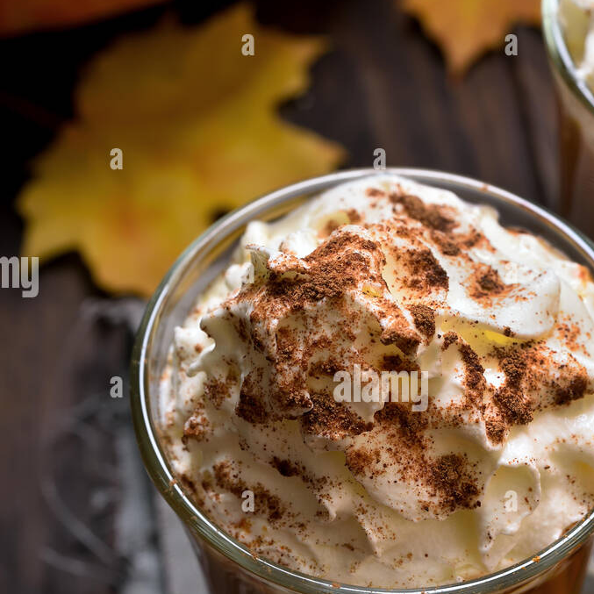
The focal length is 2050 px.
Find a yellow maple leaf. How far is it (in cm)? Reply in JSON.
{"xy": [169, 144], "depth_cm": 48.2}
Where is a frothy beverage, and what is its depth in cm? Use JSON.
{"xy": [395, 466], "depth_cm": 31.3}
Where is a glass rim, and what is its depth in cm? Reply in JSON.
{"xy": [357, 591], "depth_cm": 31.3}
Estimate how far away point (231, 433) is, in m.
0.323
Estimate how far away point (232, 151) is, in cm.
48.1
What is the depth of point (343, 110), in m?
0.493
